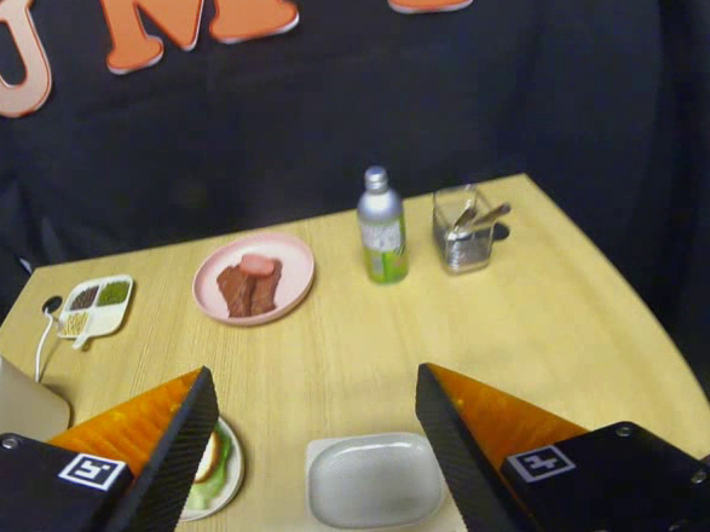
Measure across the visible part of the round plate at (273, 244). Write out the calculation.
Physical size ≈ 21.0 cm
Edge pixels: (196, 299), (313, 260)
Size in pixels = √((313 − 196)² + (299 − 260)²) = 123 px
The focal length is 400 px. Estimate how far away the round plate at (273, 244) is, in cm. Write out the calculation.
Depth = focal length × physical size / size in pixels = 400 × 21.0 / 123 = 68.3 cm
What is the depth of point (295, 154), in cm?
76.9
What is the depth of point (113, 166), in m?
0.820
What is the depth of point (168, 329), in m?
0.590
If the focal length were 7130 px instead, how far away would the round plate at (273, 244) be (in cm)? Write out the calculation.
Depth = focal length × physical size / size in pixels = 7130 × 21.0 / 123 = 1217.3 cm
